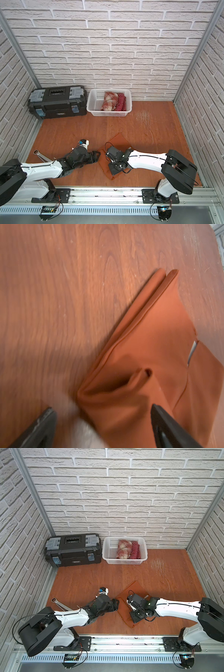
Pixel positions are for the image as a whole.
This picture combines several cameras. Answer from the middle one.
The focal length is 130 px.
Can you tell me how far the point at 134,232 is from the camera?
0.19 m

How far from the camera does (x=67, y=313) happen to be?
10.9 centimetres

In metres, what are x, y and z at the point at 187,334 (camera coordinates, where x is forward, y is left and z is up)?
(0.236, -0.136, 0.003)

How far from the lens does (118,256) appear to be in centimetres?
16.1

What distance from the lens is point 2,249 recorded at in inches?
3.45

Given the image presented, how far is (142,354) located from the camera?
15.2cm

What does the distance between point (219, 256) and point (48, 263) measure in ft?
2.01

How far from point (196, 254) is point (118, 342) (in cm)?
36.1

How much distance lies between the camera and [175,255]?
266 millimetres

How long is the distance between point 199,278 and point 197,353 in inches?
7.65

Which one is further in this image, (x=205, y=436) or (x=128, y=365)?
(x=205, y=436)

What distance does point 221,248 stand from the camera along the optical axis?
592 millimetres

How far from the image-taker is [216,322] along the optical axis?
1.157ft

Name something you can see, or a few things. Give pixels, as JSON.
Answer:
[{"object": "skirt", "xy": [122, 394]}]

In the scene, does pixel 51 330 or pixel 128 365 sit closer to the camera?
pixel 51 330

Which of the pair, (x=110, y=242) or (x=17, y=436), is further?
(x=110, y=242)

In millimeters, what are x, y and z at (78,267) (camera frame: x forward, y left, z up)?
(123, 33, 63)

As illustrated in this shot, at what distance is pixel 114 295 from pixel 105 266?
0.105 ft
